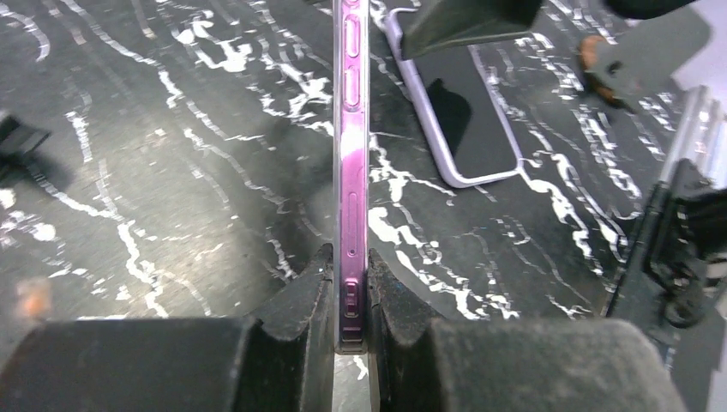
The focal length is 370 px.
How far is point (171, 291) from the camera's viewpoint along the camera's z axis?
173 millimetres

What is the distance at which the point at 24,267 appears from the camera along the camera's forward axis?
15.3 centimetres

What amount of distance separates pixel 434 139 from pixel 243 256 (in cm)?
15.4

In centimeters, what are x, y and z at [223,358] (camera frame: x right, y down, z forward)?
(-1.2, 1.3, 3.2)

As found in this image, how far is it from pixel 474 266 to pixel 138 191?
0.208 m

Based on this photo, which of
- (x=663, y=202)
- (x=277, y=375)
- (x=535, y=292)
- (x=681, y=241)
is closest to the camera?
(x=277, y=375)

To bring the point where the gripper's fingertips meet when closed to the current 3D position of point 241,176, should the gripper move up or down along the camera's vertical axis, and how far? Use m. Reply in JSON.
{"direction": "up", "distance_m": 0.036}

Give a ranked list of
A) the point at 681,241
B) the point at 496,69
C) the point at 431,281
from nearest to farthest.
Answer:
the point at 431,281 < the point at 496,69 < the point at 681,241

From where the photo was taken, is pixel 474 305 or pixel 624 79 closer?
pixel 474 305

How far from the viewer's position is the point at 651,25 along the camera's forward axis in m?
0.371

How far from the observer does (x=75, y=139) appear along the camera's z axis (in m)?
0.176

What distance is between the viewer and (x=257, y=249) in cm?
19.6

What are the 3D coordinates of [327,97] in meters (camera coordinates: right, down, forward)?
(-0.019, -0.075, 0.248)

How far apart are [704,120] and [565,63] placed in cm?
28.3

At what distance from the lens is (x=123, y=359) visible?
1.24 inches

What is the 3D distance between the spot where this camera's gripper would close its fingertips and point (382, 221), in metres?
0.088

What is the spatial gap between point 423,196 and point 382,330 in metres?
0.191

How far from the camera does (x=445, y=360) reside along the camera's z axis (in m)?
0.033

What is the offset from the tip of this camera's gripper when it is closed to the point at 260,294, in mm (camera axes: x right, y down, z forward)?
(-47, 26, 40)

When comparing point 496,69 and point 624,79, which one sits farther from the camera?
point 624,79

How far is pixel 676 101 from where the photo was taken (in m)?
0.496

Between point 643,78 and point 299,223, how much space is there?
41.3cm

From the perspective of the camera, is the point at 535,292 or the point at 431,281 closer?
the point at 431,281

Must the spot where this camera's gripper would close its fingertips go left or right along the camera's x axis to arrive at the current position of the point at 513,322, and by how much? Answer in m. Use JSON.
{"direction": "right", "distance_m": 0.017}

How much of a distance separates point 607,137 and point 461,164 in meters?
0.231

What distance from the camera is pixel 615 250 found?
0.330 meters

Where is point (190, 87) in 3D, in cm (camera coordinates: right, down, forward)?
(-9.4, -7.0, 21.0)
